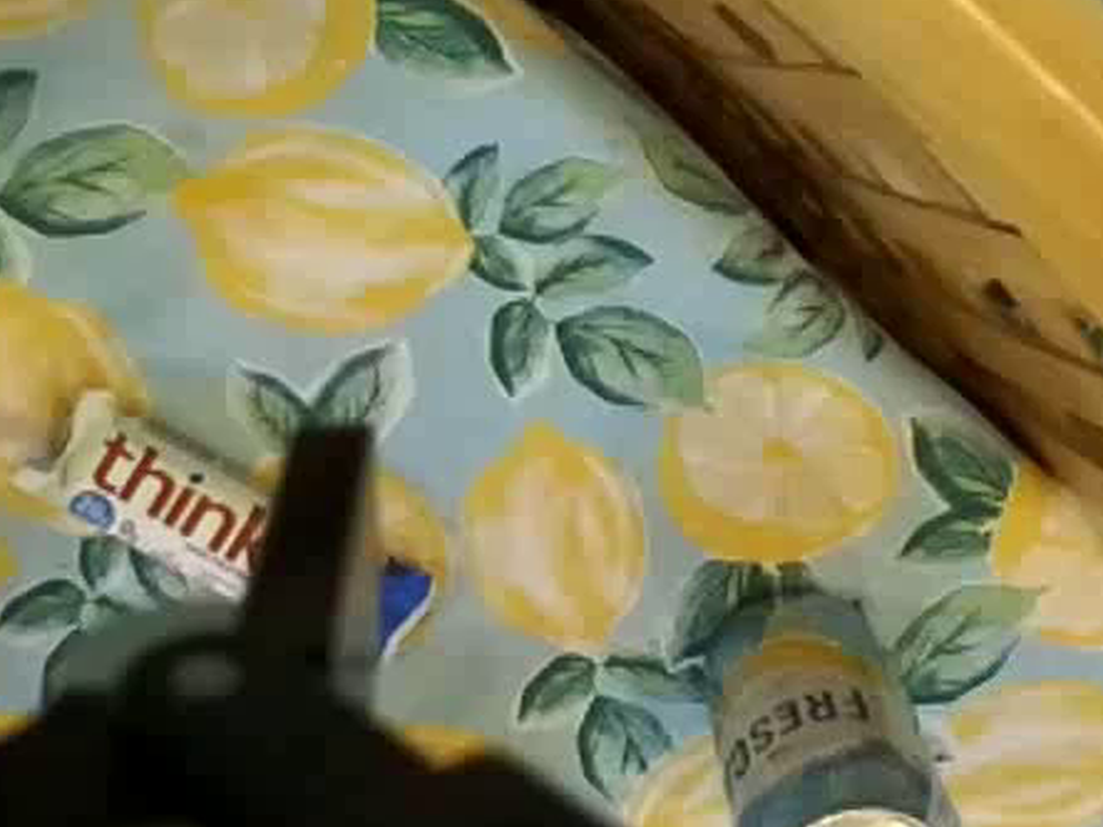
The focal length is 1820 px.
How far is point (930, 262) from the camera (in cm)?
57.9
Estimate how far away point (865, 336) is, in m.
0.601
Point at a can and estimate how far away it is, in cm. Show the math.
Position in the image: (816, 728)
Edges: (721, 770), (920, 730)
Span in the image = sqrt((920 - 721)^2 + (770 - 730)^2) = 203 px
True span ≈ 6.1 cm
Distance = focal length * true span / span in the image = 1820 * 6.1 / 203 = 54.7 cm
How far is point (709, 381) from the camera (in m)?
0.601
